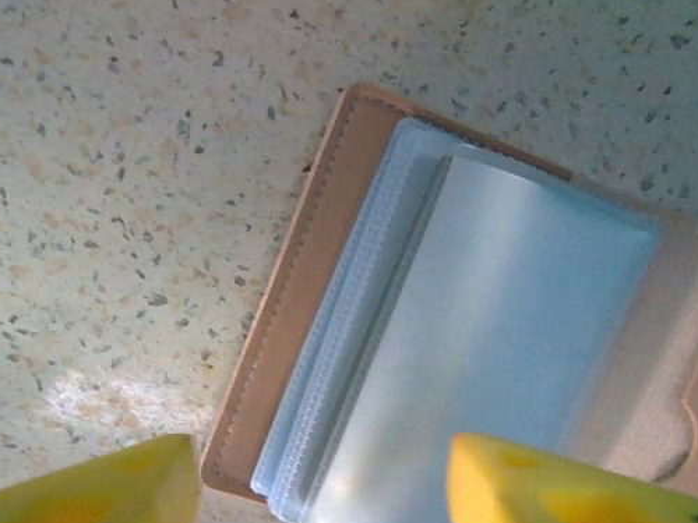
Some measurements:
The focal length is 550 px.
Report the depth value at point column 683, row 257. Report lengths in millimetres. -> Maybe 142 millimetres.
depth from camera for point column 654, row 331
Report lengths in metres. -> Around 0.144 metres.
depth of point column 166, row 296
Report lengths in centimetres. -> Close to 13.0 centimetres.
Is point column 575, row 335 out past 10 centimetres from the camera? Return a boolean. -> True
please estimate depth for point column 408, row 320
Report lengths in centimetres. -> It's 12.5 centimetres away.
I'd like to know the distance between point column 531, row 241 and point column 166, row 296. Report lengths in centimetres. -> That's roughly 8.6 centimetres.
